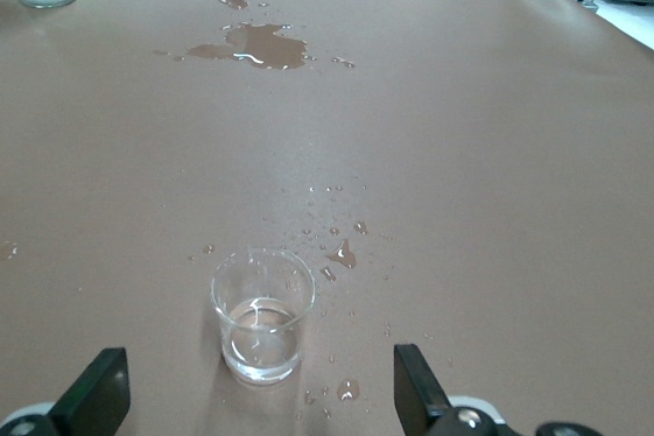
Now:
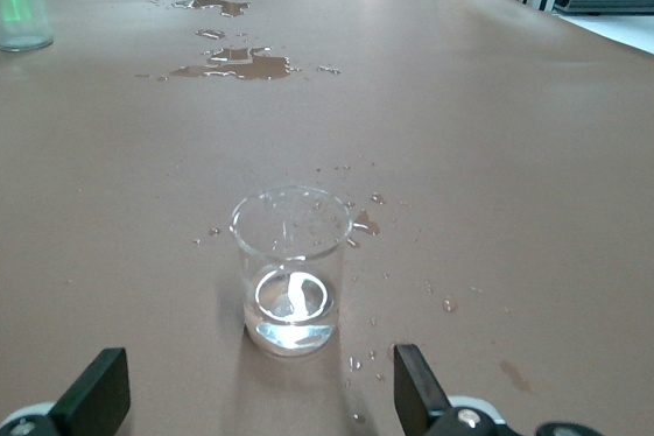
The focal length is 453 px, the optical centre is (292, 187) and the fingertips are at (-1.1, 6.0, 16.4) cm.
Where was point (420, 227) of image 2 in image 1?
[393, 264]
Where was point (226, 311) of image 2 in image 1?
[209, 334]
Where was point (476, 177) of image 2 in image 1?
[461, 212]
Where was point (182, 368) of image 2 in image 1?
[166, 385]
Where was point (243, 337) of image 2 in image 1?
[219, 361]
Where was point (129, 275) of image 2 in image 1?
[130, 286]
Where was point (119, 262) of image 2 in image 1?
[122, 272]
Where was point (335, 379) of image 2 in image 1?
[289, 410]
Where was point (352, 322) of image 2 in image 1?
[313, 357]
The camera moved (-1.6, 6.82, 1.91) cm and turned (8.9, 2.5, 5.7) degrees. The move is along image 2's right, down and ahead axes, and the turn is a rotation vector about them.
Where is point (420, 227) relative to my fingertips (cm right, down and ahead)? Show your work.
In image 1: (393, 264)
Lens distortion: small
With the camera's turn undone = (393, 264) rotated by (-8.9, -2.5, -5.7) degrees = (387, 328)
Shift in y = 328 - 227 = 101 px
Pixels from centre = 328 - 187 = 141 px
Depth = (focal length * move down - pixels from centre * move ahead) / shift = (453 * 6.82 - 141 * 1.91) / 101 = (3089.46 - 269.31) / 101 = 2820.15 / 101 = 27.9 cm
Right of the camera = (x - centre x) * depth / focal length = (420 - 292) * 27.9 / 453 = 7.9 cm
Down from the camera = (y - centre y) * depth / focal length = (227 - 187) * 27.9 / 453 = 2.5 cm
From the fingertips = (right, down, depth) - fingertips = (7.9, 2.5, 27.9) - (-1.1, 6.0, 16.4) = (9.0, -3.5, 11.5) cm
Between the fingers? no
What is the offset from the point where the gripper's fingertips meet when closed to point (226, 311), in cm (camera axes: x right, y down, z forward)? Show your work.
In image 1: (209, 334)
Lens distortion: small
With the camera's turn undone = (209, 334) rotated by (-8.9, -2.5, -5.7) degrees = (202, 428)
Shift in y = 428 - 311 = 117 px
Pixels from centre = 428 - 187 = 241 px
Depth = (focal length * move down - pixels from centre * move ahead) / shift = (453 * 6.82 - 241 * 1.91) / 117 = (3089.46 - 460.31) / 117 = 2629.15 / 117 = 22.5 cm
Right of the camera = (x - centre x) * depth / focal length = (226 - 292) * 22.5 / 453 = -3.3 cm
Down from the camera = (y - centre y) * depth / focal length = (311 - 187) * 22.5 / 453 = 6.2 cm
From the fingertips = (right, down, depth) - fingertips = (-3.3, 6.2, 22.5) - (-1.1, 6.0, 16.4) = (-2.2, 0.2, 6.1) cm
Between the fingers? no
